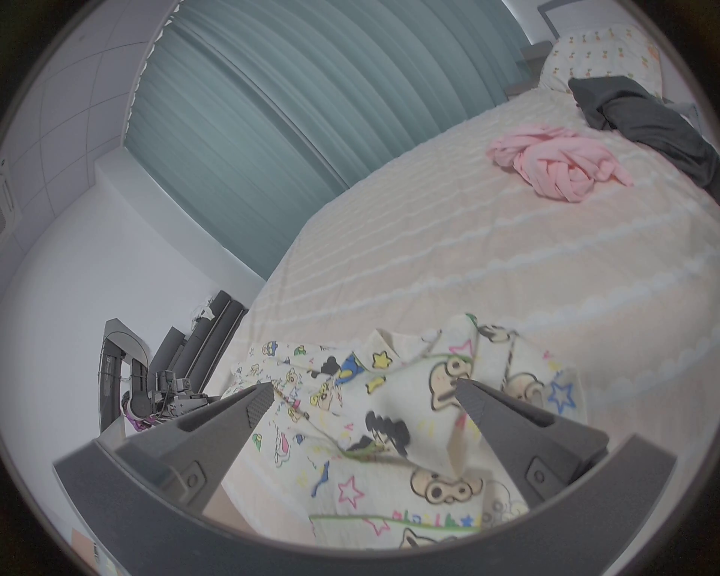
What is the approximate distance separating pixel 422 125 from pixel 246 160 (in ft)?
4.461

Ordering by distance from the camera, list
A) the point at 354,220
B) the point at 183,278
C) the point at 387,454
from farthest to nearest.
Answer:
the point at 183,278 > the point at 354,220 > the point at 387,454

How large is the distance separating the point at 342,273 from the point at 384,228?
151 mm

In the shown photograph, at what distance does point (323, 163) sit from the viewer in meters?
1.267

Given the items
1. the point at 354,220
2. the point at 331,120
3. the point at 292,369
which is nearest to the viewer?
the point at 292,369

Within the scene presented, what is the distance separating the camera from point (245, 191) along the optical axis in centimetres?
148.3

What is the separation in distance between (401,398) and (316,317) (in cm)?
30.4

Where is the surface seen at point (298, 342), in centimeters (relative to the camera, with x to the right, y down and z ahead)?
(-12.6, 11.1, 38.3)

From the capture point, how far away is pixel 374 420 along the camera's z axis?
0.413 ft

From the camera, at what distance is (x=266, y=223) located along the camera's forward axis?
1.728m

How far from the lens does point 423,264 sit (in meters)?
0.291

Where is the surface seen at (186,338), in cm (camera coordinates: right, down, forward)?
(-188.3, 54.3, 163.7)

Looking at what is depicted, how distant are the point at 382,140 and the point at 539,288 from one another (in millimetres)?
1370

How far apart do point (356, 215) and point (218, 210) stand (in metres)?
1.821

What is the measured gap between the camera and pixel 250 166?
1.309 meters

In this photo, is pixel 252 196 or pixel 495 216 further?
pixel 252 196

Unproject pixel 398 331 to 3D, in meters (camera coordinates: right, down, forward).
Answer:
(0.049, 0.055, 0.243)

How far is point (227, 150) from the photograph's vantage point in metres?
1.201

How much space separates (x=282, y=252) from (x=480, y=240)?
2041 millimetres

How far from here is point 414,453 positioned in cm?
9.3

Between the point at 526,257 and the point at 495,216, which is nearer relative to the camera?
the point at 526,257

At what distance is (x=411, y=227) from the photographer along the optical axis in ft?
1.262

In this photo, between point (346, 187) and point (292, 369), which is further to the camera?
point (346, 187)
